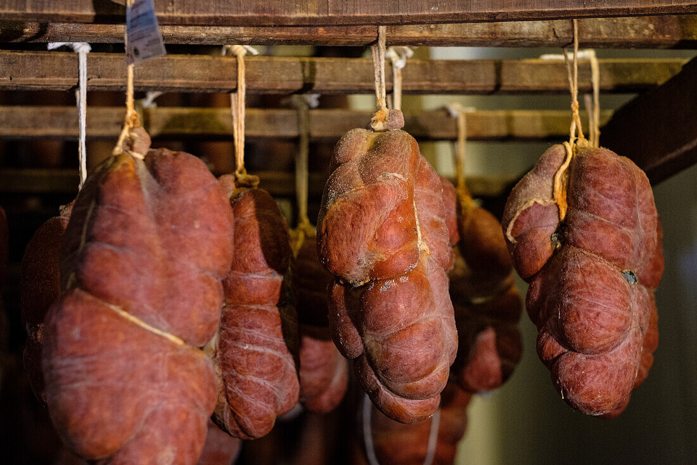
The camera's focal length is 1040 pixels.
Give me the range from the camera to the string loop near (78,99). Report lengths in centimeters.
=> The z-distance from the camera to the string loop near (78,99) is 96.7 centimetres.
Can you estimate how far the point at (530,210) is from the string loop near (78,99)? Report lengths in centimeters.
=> The estimated distance from the point at (530,210) to the string loop near (78,99) is 42.9 centimetres.
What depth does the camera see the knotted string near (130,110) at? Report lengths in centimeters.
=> The distance between the lens and the knotted string near (130,110) is 83.9 centimetres.
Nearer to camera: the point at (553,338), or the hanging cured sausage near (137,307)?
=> In this photo, of the point at (553,338) and the hanging cured sausage near (137,307), the one closer to the camera is the hanging cured sausage near (137,307).
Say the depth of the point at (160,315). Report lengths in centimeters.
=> Along the camera's viewing axis, the point at (160,315) is 77.9 centimetres out.
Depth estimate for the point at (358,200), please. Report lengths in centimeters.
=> From where the picture was taken, the point at (358,200) is about 82.1 centimetres away.
